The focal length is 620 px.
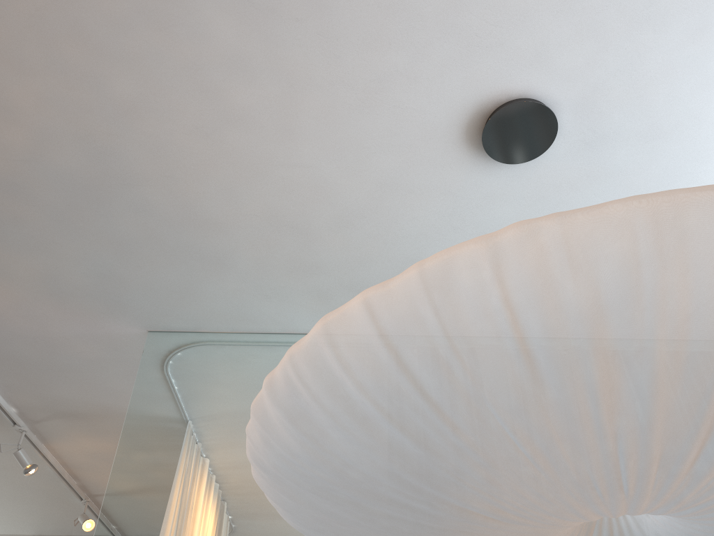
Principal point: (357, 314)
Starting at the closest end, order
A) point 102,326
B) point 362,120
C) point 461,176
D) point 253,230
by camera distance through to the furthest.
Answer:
1. point 362,120
2. point 461,176
3. point 253,230
4. point 102,326

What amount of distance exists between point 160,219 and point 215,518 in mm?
1158

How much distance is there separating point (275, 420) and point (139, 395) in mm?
1834

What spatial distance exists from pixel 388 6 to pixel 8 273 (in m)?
1.90

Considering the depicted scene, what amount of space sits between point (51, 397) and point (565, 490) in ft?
10.4

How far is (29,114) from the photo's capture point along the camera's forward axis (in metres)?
1.98

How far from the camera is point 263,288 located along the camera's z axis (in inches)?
104

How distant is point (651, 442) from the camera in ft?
2.76

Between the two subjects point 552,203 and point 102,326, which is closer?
point 552,203

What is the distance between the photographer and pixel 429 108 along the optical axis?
1.95 meters

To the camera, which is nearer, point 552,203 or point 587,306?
point 587,306

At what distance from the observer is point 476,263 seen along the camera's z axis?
0.77 metres

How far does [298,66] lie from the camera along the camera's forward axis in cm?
184

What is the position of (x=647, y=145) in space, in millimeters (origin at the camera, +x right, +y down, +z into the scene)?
(966, -561, 2051)

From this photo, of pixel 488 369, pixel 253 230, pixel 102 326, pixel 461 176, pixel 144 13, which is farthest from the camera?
pixel 102 326

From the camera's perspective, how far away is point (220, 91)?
191 centimetres

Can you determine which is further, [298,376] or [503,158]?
[503,158]

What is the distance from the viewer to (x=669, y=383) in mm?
777

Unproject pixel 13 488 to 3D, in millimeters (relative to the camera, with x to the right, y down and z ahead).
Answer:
(-2453, 1240, 4404)

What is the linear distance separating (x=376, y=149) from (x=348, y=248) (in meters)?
0.49

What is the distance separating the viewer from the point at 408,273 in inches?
32.1

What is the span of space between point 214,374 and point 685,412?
2227 mm

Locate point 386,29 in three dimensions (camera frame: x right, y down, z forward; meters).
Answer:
(0.08, -0.81, 1.75)
